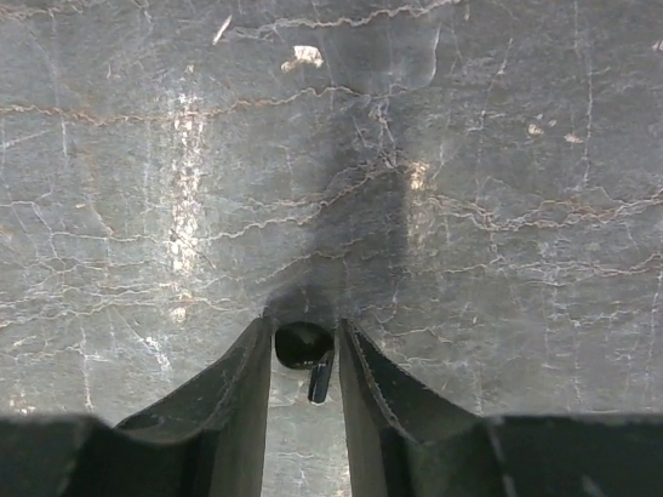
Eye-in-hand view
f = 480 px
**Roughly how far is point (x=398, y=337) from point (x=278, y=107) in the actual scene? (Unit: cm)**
Best guess: 7.9 cm.

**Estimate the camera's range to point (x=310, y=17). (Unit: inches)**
4.9 in, roughly.

